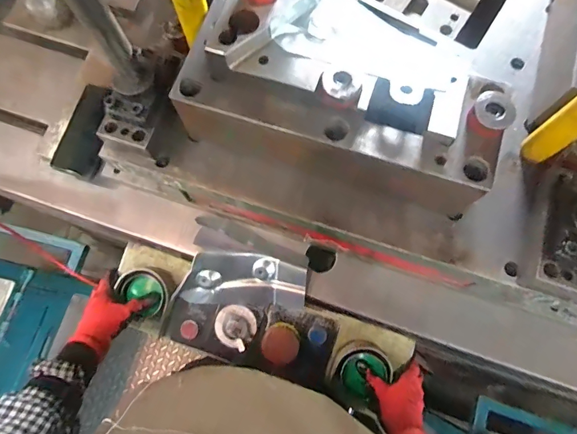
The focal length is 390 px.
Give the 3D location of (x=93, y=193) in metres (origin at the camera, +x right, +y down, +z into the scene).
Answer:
(-0.333, -0.040, 0.673)

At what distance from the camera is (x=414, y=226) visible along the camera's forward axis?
525 mm

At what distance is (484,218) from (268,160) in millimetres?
306

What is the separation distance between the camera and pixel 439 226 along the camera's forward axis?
516mm

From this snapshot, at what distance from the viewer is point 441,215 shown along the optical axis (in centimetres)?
51.2

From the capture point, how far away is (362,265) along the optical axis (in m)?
0.639

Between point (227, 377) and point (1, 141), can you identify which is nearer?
point (227, 377)

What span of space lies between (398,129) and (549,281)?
0.802 ft

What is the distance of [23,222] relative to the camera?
64.87 inches

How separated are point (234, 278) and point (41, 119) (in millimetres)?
471

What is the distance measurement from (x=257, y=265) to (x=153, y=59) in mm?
329

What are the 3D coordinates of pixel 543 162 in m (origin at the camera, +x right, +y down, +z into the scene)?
(0.344, -0.073, 0.532)

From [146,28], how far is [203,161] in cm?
35.2

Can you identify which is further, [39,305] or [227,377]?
[39,305]

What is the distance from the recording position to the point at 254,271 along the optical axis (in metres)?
0.626

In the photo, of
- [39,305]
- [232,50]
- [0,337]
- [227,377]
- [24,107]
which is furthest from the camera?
[39,305]

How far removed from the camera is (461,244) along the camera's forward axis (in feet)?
1.668

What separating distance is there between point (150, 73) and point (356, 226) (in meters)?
0.330

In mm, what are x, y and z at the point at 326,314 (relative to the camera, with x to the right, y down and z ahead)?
(62, 160, 644)

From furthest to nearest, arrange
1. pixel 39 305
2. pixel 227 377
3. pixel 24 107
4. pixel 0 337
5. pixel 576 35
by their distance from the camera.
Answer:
pixel 39 305
pixel 0 337
pixel 24 107
pixel 576 35
pixel 227 377

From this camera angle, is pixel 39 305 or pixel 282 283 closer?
pixel 282 283

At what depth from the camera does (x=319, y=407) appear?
1.198ft

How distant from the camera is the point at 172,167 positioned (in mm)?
554
